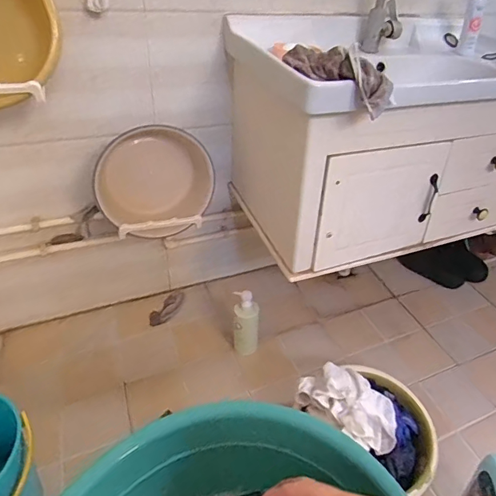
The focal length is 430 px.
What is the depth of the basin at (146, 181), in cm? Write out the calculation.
Edge pixels: (92, 181), (215, 181)
Actual span ≈ 30.8 cm
Span in pixels = 215 − 92 = 123 px
Distance = focal length × actual span ÷ span in pixels = 430 × 30.8 ÷ 123 = 107.7 cm
